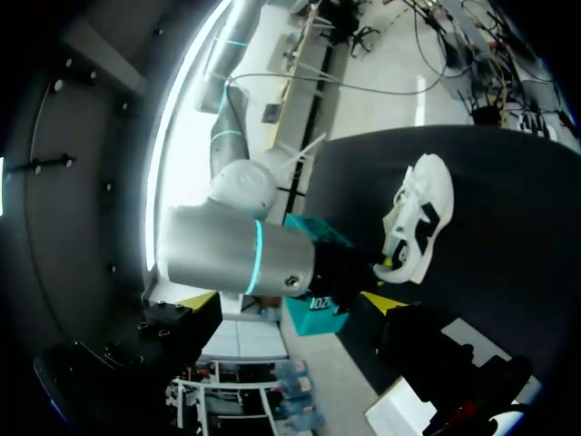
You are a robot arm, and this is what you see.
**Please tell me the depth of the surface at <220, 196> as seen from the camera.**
242 mm

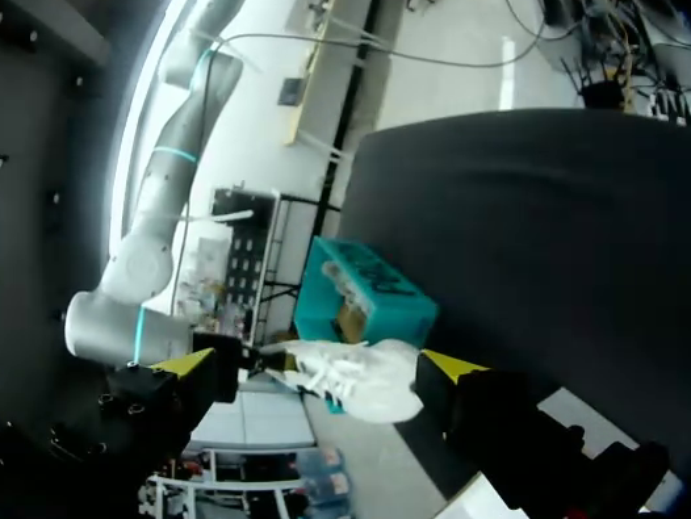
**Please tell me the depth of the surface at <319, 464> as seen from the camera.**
1981 mm

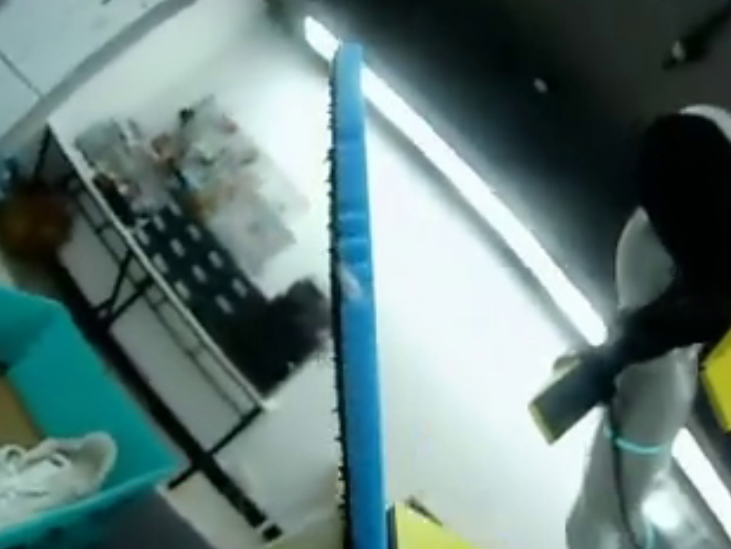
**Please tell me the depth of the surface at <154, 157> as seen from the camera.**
3184 mm

